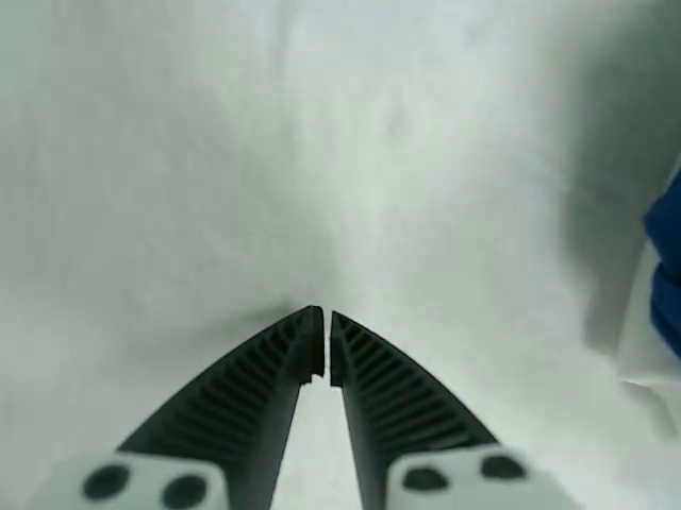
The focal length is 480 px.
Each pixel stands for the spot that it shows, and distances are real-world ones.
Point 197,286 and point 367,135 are 57 mm apart.
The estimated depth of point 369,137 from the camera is 123 mm.
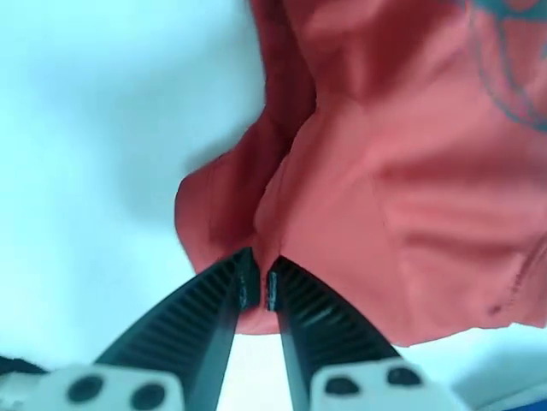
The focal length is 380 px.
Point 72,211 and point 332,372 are 167 mm apart.
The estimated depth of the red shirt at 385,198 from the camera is 195 mm.
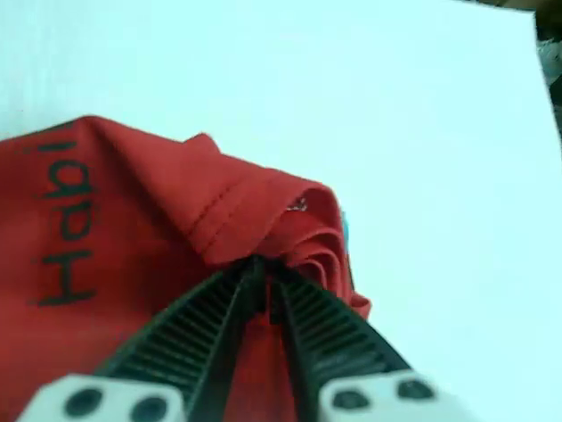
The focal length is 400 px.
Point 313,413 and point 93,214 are 118 mm apart.
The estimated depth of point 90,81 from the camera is 221 mm.
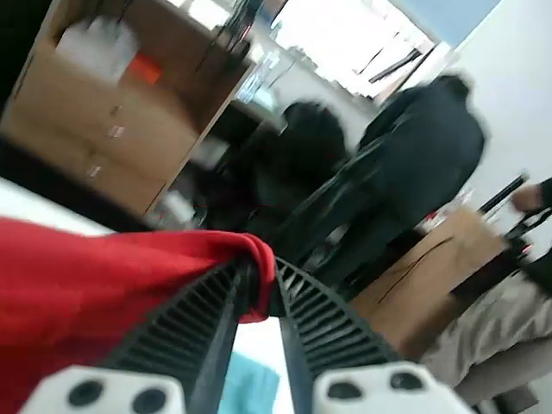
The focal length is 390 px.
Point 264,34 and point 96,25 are 1058 mm apart.
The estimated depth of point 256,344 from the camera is 582 mm.
